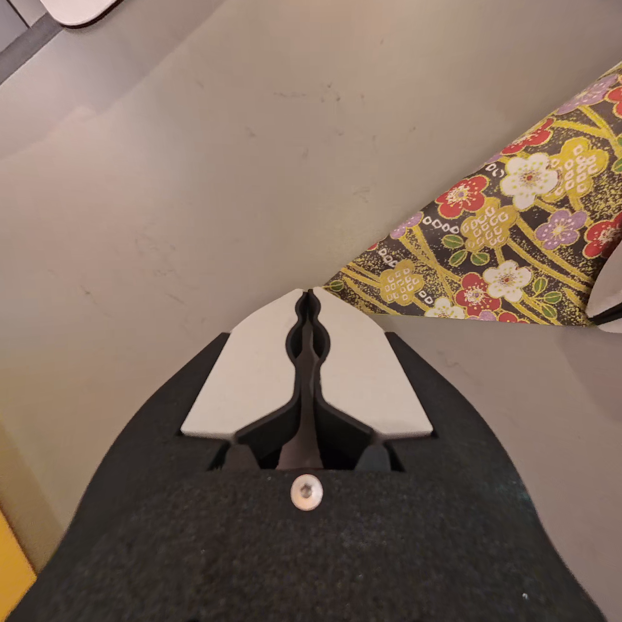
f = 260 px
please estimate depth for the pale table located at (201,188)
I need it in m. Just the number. 0.165
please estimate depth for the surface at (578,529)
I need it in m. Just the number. 0.116
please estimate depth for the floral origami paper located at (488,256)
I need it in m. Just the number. 0.125
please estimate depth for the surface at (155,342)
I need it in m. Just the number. 0.156
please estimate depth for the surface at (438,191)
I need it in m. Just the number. 0.144
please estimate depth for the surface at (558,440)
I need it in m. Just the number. 0.122
